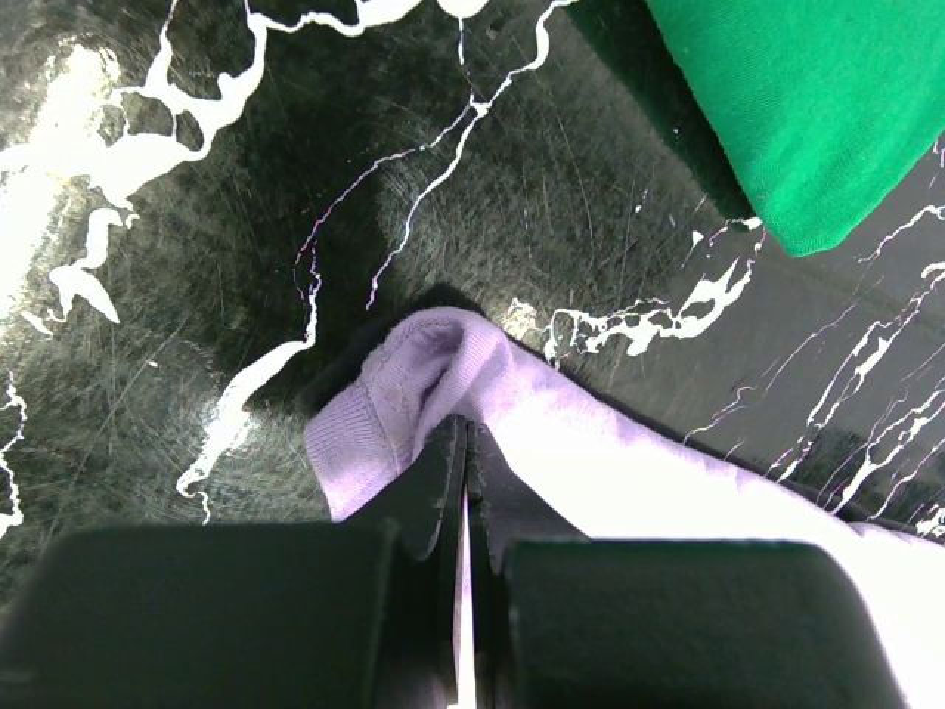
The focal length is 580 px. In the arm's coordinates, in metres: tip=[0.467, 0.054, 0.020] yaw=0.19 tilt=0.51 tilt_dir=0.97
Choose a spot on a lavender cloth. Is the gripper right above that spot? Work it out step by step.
Lavender cloth: at (625, 483)
Going straight down, the gripper lands at: (458, 421)
Offset right in the image ≈ 0.054 m
Offset up in the image ≈ -0.032 m
Image right, in the arm's axes = (cos(yaw), sin(yaw)) = (cos(0.19), sin(0.19)) = (0.982, 0.189)
Image up, in the arm's axes = (-sin(yaw), cos(yaw)) = (-0.189, 0.982)
Move = offset right × image right + offset up × image up = 0.054 × (0.982, 0.189) + (-0.032) × (-0.189, 0.982) = (0.059, -0.021) m
New position = tip + move = (0.467, 0.054) + (0.059, -0.021) = (0.526, 0.033) m
Distance to move = √(0.059² + (-0.021)²) = 0.063 m
Lined up (within 0.02 m)? 0.063 ≥ 0.02, so no
